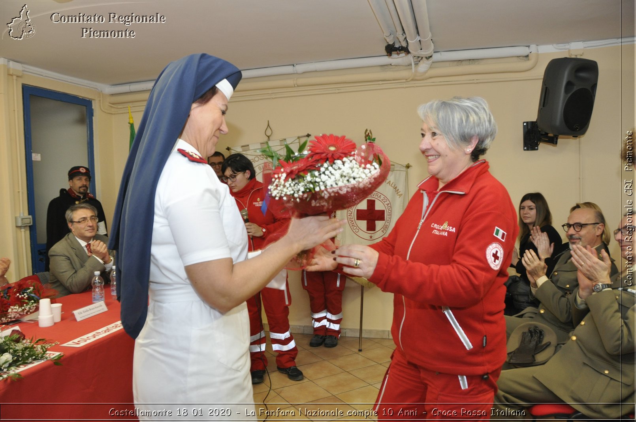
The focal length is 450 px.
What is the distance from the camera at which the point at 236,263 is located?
4.09 ft

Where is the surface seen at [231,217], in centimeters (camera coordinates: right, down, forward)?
(-25, 2, 132)

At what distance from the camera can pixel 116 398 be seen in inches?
89.0

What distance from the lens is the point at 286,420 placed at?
3143 mm

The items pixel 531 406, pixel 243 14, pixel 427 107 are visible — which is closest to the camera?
pixel 427 107

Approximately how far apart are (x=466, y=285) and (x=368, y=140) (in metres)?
0.65

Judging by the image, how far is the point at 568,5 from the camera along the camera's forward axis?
3.44 metres

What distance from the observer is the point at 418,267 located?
155 cm

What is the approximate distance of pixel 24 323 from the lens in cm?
247

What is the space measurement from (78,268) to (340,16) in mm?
2786

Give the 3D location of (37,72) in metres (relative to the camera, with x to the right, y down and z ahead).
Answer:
(-3.04, -1.50, 4.87)

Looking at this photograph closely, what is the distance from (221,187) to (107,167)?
5155 millimetres

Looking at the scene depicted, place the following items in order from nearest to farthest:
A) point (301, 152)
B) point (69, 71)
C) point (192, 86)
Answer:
point (192, 86)
point (301, 152)
point (69, 71)

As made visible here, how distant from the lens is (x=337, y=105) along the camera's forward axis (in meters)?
5.03

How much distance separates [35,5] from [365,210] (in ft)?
11.1

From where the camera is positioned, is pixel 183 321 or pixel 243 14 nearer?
pixel 183 321

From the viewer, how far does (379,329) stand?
4973 mm

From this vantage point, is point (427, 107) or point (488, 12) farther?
point (488, 12)

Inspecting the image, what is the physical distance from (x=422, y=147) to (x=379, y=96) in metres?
3.18

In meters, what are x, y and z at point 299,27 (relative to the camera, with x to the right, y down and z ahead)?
(-0.16, -1.57, 3.82)

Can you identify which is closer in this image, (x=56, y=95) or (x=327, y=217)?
(x=327, y=217)

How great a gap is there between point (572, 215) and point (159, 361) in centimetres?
302

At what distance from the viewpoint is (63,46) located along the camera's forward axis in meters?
4.15
